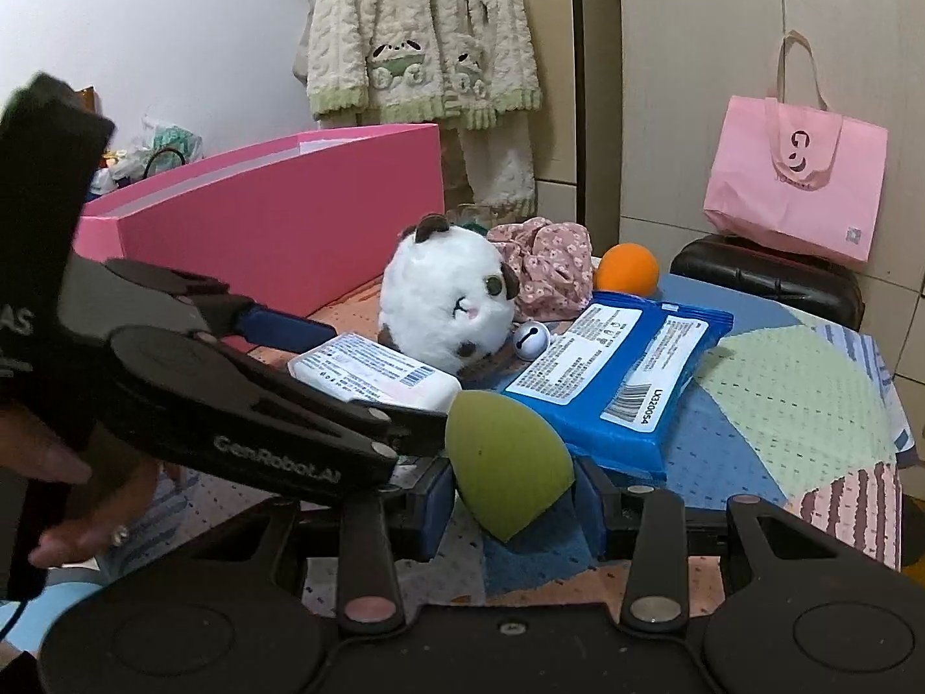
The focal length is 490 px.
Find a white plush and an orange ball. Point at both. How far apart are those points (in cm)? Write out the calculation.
White plush: at (438, 311), depth: about 21.4 cm
Orange ball: at (628, 267), depth: about 29.3 cm
Gap in the image plane: about 11.2 cm
Depth gap = 29.3 - 21.4 = 7.9 cm
Total distance = sqrt(gap in the image plane^2 + depth gap^2) = sqrt(11.2^2 + 7.9^2) = 13.7 cm
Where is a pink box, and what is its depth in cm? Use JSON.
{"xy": [297, 220], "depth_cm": 28.2}
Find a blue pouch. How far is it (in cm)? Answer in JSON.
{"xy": [610, 381], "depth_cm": 20.0}
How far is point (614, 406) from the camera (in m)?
0.185
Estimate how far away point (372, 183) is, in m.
0.333
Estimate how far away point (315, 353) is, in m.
0.225
